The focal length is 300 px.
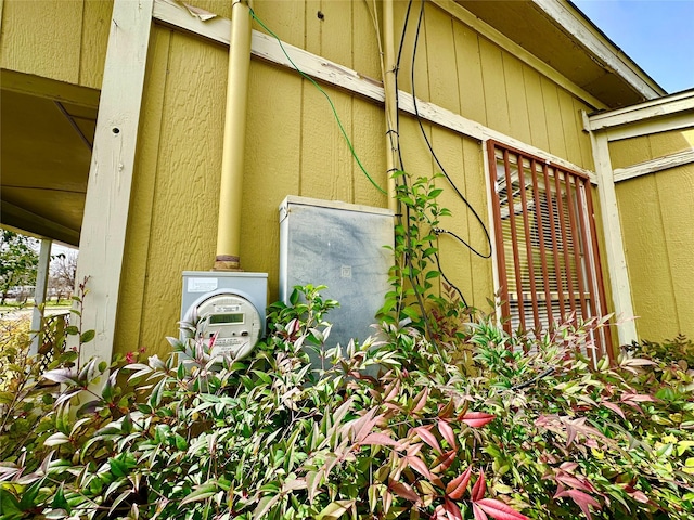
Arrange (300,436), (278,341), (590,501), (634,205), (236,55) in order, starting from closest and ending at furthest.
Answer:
(590,501) < (300,436) < (278,341) < (236,55) < (634,205)

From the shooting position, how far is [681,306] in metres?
2.10

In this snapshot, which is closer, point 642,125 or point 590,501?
point 590,501

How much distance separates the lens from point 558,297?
1.91 metres

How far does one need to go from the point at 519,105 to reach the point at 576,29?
2.01 feet

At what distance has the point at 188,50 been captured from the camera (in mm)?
1090

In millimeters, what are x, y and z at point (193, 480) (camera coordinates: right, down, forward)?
(-292, 421, 564)

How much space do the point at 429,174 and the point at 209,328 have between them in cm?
132

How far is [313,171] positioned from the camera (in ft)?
4.22

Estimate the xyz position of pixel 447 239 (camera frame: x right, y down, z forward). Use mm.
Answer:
(545, -109, 1609)

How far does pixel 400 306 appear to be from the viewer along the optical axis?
3.91ft

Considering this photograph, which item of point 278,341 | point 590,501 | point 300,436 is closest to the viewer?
point 590,501

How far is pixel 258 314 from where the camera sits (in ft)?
3.00

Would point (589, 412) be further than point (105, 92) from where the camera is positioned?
No

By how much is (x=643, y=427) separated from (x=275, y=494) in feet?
3.17

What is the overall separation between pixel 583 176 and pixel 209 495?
9.67ft

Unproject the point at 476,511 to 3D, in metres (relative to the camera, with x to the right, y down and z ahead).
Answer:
(0.20, 0.39, 0.46)

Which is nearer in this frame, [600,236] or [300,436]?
[300,436]

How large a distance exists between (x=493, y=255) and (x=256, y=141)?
55.5 inches

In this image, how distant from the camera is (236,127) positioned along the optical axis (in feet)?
3.50

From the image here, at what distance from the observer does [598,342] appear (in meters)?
2.10

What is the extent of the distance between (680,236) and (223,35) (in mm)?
3128

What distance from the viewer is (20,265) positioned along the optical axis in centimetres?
369
